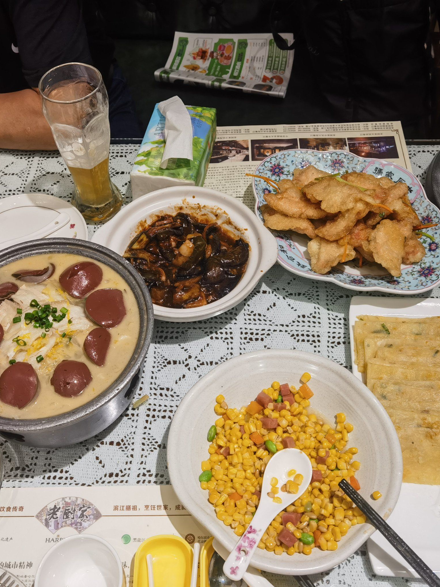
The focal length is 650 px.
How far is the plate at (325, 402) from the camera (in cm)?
68.2
